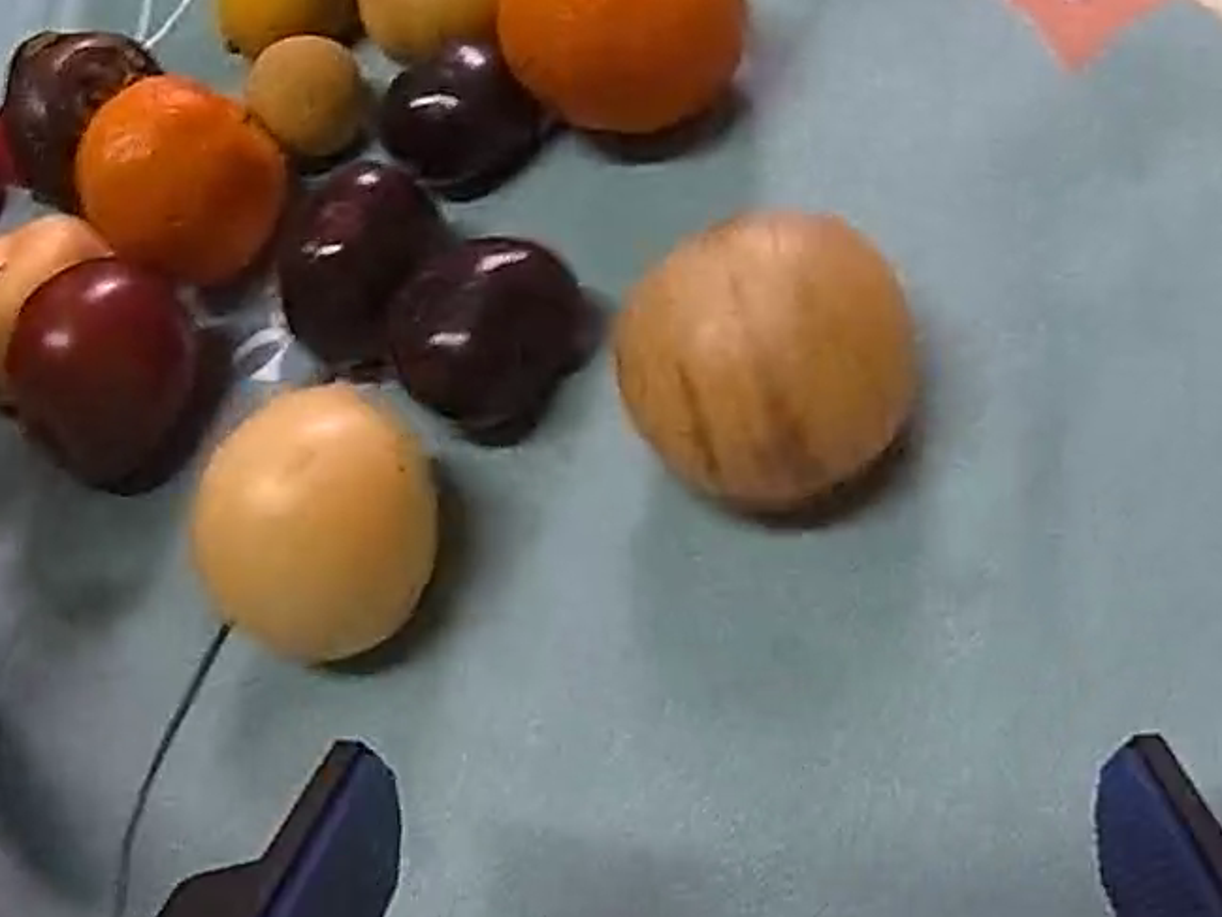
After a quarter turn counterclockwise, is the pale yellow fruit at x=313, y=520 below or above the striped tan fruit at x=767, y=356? Below.
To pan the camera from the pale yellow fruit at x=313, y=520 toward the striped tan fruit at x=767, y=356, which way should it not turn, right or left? Left.
